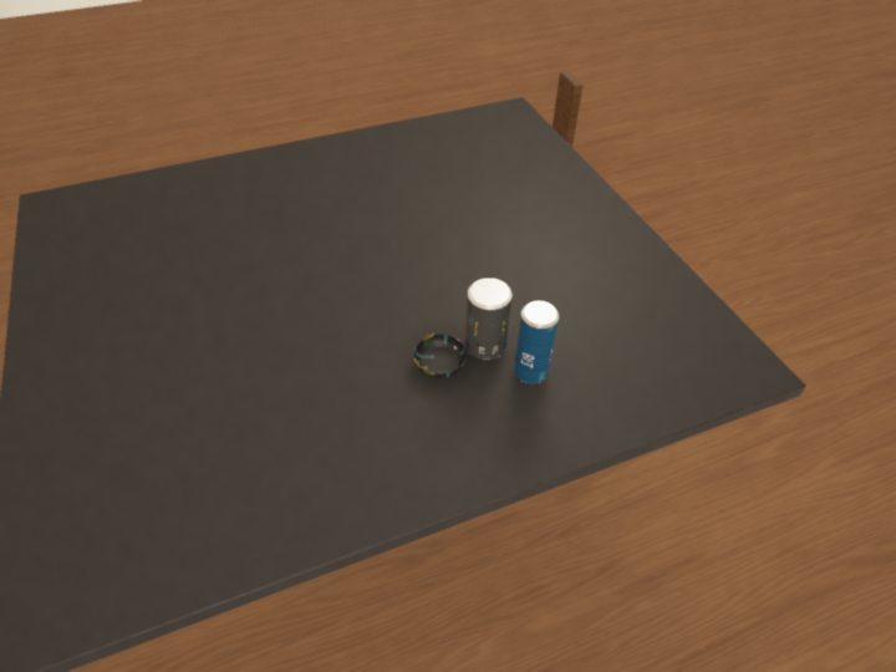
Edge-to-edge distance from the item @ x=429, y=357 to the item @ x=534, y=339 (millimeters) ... 76
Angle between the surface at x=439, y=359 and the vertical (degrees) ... 90
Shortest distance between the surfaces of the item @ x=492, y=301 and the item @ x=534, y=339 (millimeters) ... 28
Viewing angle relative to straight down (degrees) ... 42
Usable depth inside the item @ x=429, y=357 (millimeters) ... 21
